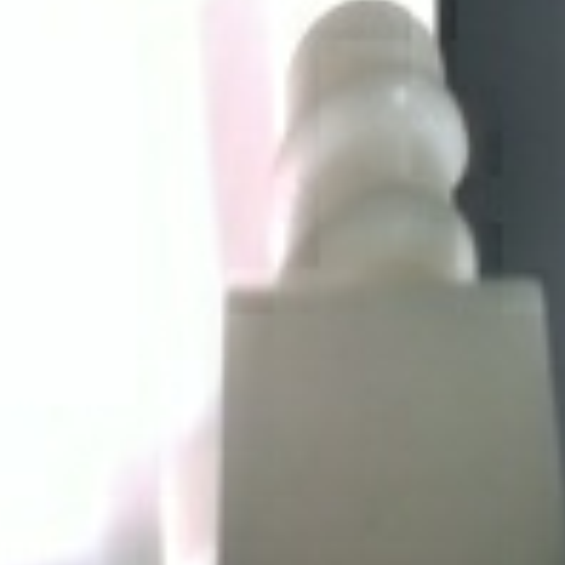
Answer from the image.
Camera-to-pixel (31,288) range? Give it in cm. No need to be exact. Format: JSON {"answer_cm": 19}
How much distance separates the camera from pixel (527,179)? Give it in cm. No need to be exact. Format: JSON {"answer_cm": 21}
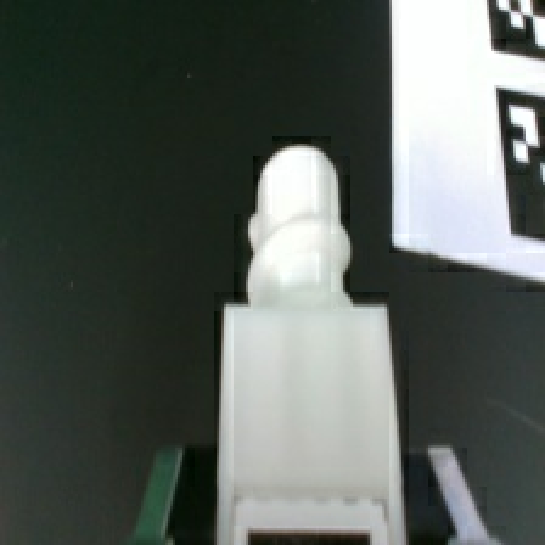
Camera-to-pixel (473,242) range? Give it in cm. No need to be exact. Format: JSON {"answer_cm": 17}
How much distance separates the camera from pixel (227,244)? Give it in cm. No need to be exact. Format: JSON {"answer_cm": 17}
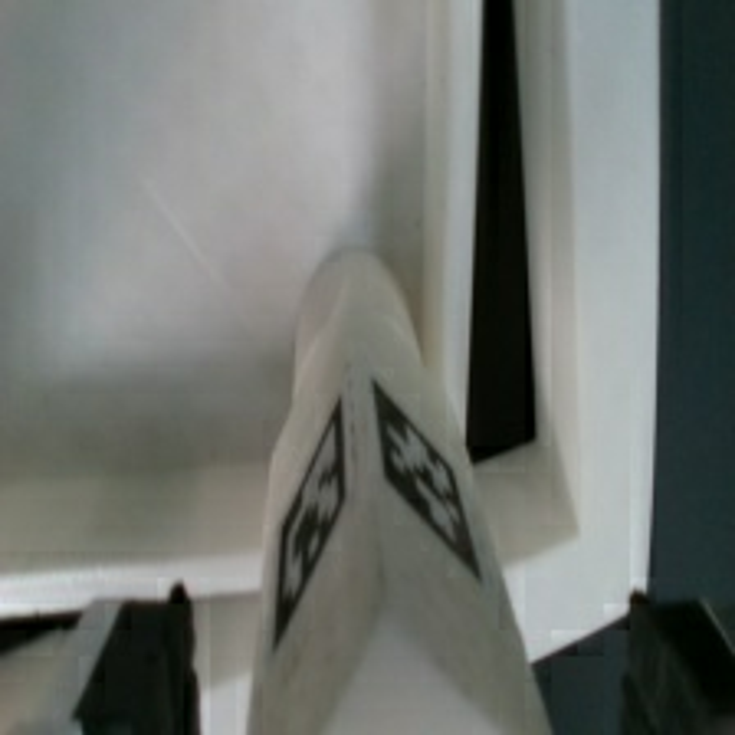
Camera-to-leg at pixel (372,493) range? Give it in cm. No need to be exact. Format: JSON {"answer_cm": 7}
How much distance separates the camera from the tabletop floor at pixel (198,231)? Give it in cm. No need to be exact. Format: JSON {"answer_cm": 14}
